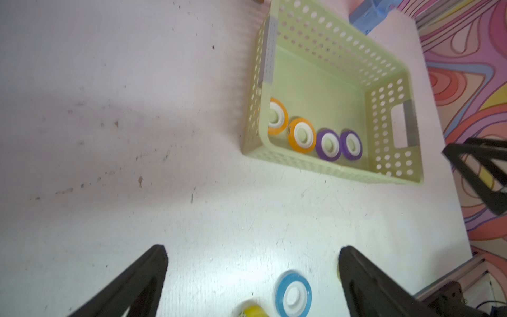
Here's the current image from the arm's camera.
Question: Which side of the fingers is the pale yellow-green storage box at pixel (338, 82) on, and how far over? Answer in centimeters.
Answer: Estimate: 17.3 centimeters right.

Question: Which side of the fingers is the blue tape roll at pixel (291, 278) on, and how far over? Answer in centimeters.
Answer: Estimate: 5.0 centimeters right.

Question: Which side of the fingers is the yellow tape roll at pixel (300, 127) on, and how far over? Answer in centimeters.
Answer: Estimate: 7.5 centimeters right.

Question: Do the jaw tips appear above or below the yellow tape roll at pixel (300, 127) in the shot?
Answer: In the shot, the jaw tips are below the yellow tape roll at pixel (300, 127).

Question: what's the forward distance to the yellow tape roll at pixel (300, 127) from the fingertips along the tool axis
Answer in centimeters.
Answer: 21.6 centimeters forward.

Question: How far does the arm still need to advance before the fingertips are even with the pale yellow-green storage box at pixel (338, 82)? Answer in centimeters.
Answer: Roughly 32.3 centimeters ahead of the tips.

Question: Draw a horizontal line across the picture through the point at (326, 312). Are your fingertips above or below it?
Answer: In the picture, the fingertips are above the point at (326, 312).

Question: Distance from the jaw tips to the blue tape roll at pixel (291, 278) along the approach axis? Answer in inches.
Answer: Around 3.2 inches forward.

